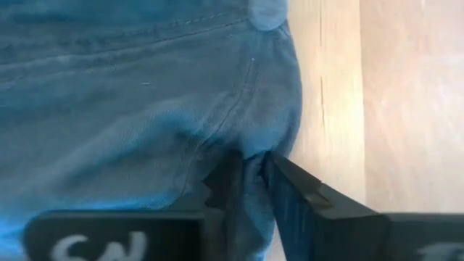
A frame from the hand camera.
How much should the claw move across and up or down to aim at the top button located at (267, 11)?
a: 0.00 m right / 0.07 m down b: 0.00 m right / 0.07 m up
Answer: b
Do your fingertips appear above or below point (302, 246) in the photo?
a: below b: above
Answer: b
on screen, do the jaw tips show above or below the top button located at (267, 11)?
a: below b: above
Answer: a
